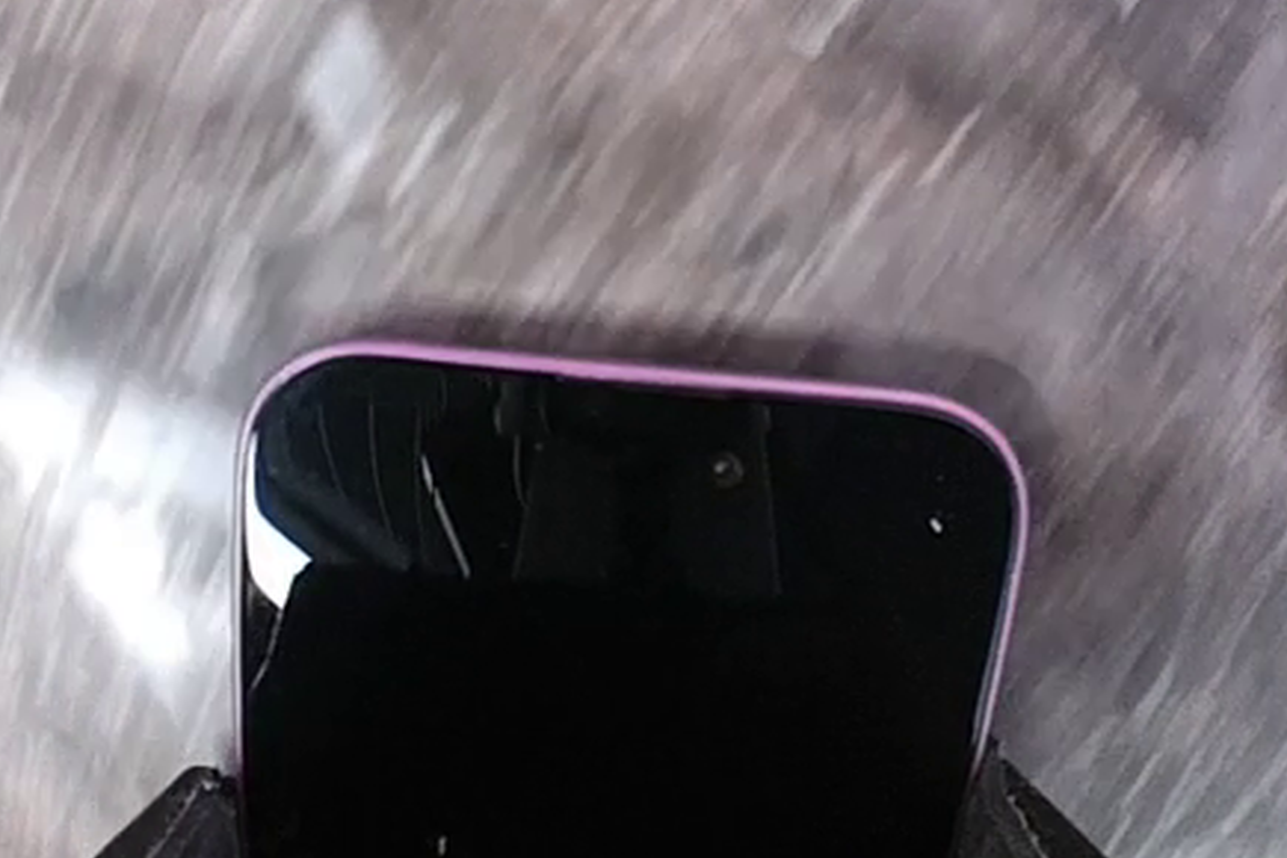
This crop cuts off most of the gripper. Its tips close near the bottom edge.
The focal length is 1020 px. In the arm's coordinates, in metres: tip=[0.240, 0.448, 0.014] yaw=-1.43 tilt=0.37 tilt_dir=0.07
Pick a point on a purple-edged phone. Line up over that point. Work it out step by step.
Purple-edged phone: pixel (625, 649)
Where the gripper would land: (592, 828)
Gap right in the image: about 0.003 m
Gap up in the image: about 0.022 m
Image right, in the arm's axes = (cos(yaw), sin(yaw)) = (cos(-1.43), sin(-1.43)) = (0.140, -0.990)
Image up, in the arm's axes = (-sin(yaw), cos(yaw)) = (0.990, 0.140)
Move = gap right * image right + gap up * image up = 0.003 * (0.140, -0.990) + 0.022 * (0.990, 0.140) = (0.022, 0.000) m
Goal = tip + move = (0.240, 0.448) + (0.022, 0.000) = (0.262, 0.448) m
Length of the move = sqrt(0.022^2 + 0.000^2) = 0.022 m
Lined up before the move (within 0.02 m)? 0.022 >= 0.02, so no
